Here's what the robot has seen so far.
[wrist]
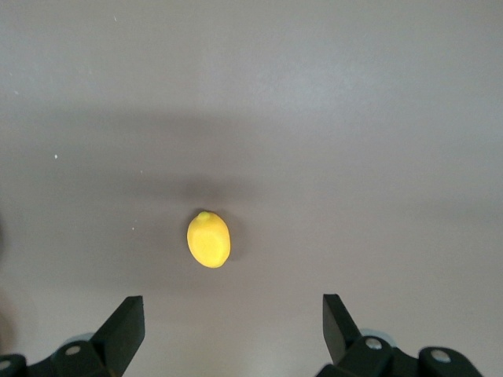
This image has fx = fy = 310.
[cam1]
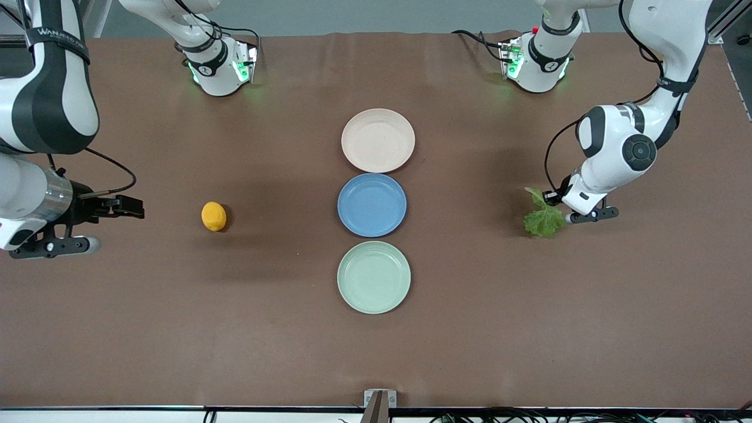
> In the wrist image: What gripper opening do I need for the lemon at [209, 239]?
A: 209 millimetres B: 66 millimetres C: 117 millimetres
B
